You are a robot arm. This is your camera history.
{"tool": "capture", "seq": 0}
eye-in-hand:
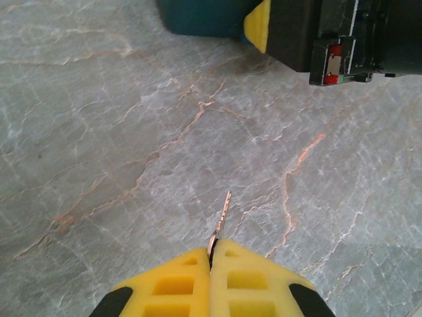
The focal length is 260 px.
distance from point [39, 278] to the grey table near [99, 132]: 8.7 centimeters
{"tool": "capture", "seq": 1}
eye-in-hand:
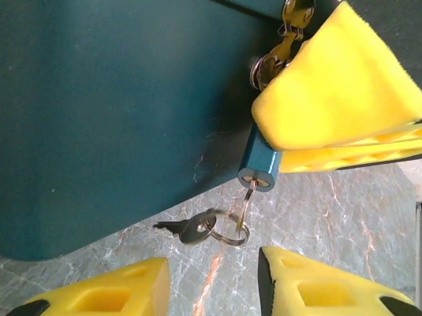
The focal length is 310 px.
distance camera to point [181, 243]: 18.0 centimeters
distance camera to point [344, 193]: 36.6 centimeters
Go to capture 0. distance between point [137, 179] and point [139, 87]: 6.6 centimeters
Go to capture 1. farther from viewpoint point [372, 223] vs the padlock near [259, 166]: point [372, 223]
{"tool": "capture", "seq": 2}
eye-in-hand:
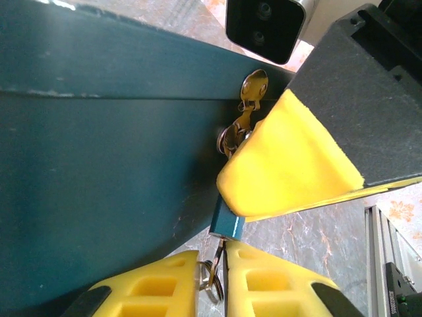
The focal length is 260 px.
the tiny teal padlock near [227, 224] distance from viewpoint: 8.3 centimeters
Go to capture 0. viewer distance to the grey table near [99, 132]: 16.5 centimeters
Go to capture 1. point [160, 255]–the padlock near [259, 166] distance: 10.7 centimeters
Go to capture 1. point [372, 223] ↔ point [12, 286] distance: 37.3 centimeters
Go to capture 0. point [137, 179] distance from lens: 16.9 centimeters
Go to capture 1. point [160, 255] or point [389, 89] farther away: point [160, 255]
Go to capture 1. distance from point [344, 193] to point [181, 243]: 25.4 centimeters
